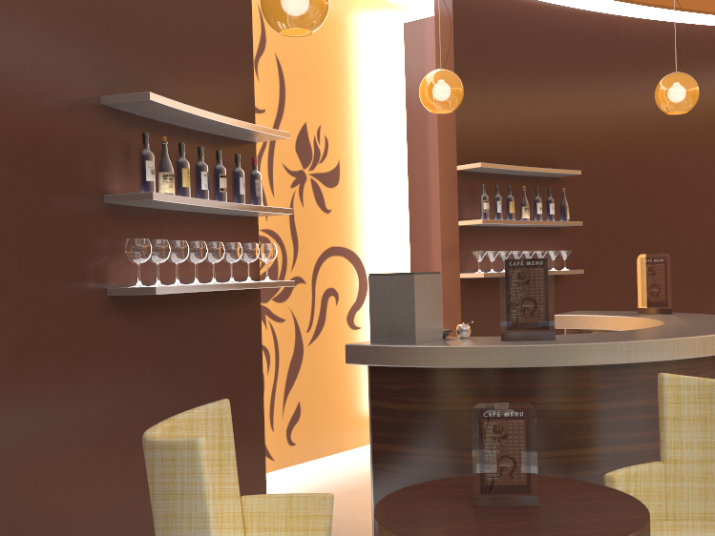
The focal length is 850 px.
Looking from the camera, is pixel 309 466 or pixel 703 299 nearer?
pixel 309 466

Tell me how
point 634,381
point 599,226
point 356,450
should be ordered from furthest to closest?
point 599,226 > point 356,450 > point 634,381

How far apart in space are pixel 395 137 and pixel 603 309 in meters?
2.51

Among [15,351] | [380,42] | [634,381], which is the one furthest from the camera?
[380,42]

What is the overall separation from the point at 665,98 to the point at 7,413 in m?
4.66

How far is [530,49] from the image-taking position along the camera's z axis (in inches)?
291

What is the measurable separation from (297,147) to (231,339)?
2.13 metres

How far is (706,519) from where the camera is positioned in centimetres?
318

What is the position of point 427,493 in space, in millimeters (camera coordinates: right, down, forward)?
(241, 780, 2908)

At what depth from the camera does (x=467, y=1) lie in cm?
692

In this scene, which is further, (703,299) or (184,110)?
(703,299)

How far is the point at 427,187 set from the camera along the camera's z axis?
7.93 meters

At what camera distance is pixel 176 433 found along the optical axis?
9.08ft

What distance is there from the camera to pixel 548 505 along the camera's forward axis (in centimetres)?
270

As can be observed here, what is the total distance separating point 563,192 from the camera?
7.40 metres

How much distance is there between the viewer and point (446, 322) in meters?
6.91

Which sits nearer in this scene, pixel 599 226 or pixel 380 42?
pixel 380 42

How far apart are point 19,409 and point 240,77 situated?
2486 mm

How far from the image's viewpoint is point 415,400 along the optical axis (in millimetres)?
3965

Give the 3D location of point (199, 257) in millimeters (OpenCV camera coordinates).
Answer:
(-798, -50, 4325)

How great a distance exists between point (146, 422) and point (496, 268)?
3746 mm

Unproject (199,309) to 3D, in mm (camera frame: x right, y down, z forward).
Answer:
(-853, 224, 4596)

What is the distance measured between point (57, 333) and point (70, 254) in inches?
13.5
